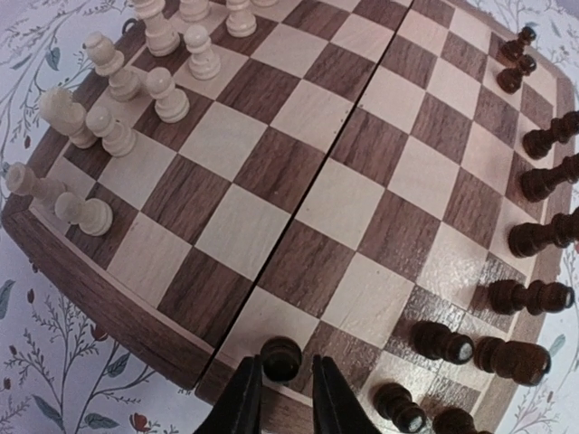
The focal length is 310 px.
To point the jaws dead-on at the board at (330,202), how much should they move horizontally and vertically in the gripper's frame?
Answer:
Right 1.7 cm; up 3.7 cm
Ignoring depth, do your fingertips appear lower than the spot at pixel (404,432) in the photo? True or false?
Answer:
False
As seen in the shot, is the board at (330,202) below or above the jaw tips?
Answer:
Above
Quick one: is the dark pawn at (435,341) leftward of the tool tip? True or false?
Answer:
False
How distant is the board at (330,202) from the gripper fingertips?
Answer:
6.6 cm
